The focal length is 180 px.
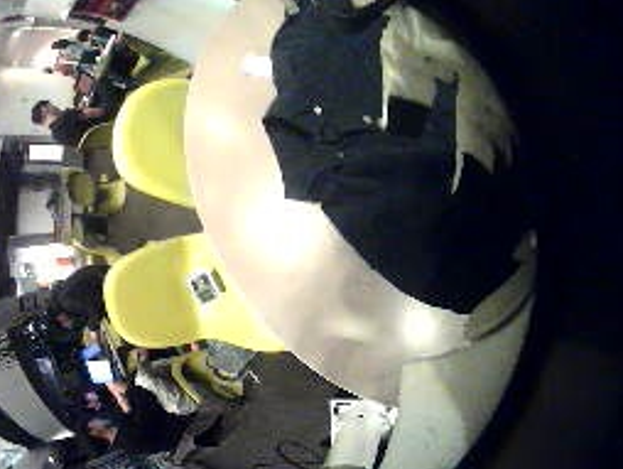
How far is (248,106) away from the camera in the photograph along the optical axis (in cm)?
26.1

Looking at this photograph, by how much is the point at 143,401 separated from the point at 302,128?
1317 mm

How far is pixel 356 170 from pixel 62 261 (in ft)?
25.791

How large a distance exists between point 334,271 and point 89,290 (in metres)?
1.519

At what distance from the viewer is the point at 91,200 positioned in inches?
39.66

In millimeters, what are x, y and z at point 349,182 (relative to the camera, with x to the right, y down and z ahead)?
(45, -56, 218)

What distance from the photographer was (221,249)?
0.282 metres

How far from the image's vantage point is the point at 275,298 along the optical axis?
263 mm

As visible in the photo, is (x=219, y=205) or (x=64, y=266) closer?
(x=219, y=205)

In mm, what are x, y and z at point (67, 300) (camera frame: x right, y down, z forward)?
(-1462, 450, 387)

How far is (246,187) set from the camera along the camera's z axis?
0.881ft

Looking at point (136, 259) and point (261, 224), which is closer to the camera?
point (261, 224)

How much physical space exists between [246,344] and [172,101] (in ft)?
2.916

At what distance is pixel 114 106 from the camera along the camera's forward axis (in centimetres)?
70.1

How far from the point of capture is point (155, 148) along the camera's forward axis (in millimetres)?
345

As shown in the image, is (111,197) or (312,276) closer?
(312,276)

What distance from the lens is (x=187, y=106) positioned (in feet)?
0.948

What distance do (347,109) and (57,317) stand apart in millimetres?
1834

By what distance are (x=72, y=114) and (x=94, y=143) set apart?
35.1cm

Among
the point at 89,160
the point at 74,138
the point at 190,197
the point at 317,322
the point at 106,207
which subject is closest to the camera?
the point at 317,322

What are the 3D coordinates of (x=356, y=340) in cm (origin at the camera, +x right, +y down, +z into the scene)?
(7.1, 13.3, 23.9)

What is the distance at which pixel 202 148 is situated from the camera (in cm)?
28.4

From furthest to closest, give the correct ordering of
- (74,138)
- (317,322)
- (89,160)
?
(89,160), (74,138), (317,322)
